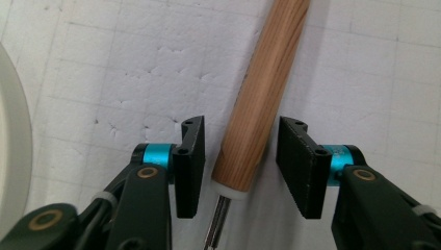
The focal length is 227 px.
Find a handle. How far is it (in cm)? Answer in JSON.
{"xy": [260, 98], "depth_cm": 9.1}
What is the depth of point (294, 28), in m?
0.096
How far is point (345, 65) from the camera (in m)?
0.112
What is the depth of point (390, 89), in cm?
11.1
